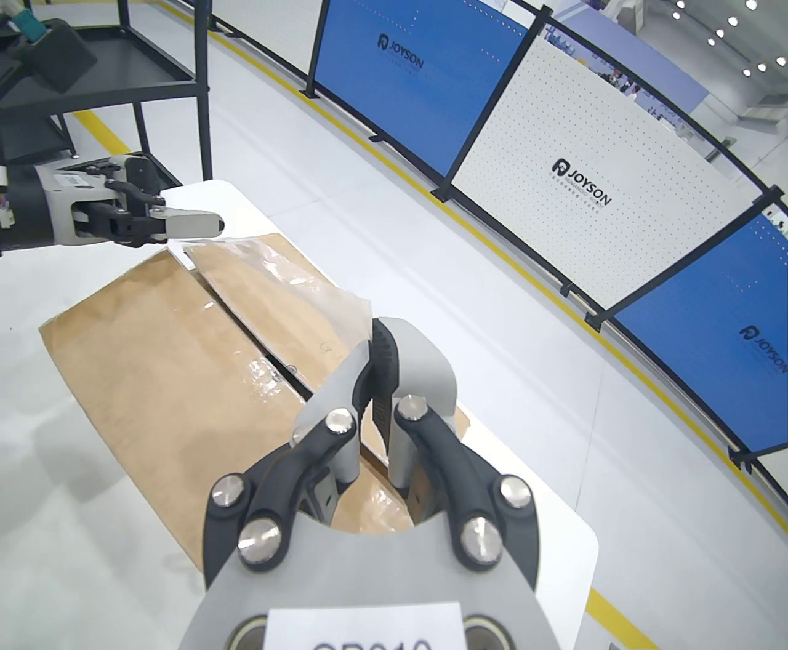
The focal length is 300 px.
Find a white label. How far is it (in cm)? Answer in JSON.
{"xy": [433, 626], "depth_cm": 5.2}
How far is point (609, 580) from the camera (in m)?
1.089
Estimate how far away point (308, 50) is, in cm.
219.1
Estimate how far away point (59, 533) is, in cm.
27.6
